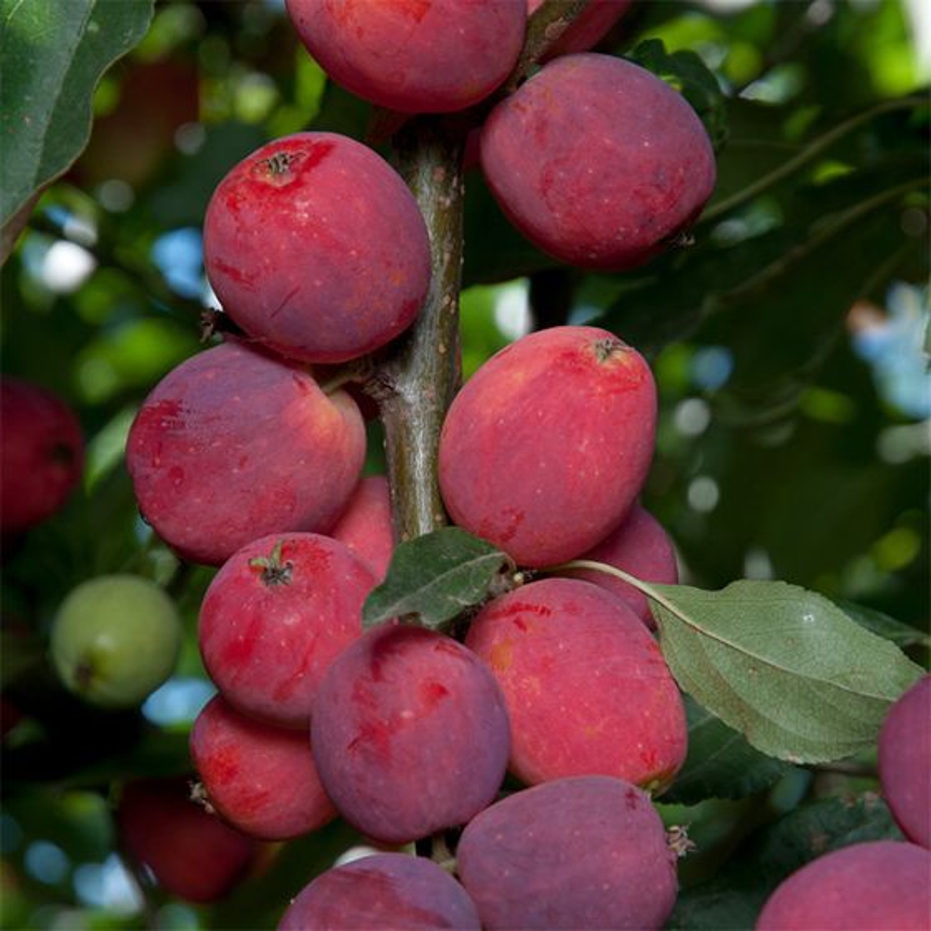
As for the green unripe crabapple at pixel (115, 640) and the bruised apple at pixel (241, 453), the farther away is the green unripe crabapple.
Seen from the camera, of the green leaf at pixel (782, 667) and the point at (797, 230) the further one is the point at (797, 230).
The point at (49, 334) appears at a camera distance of 0.820 m.
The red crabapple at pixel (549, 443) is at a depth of 0.412 m.
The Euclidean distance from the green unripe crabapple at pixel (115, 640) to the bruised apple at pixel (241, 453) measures 0.180 m.
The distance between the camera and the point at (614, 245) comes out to 0.437 m.
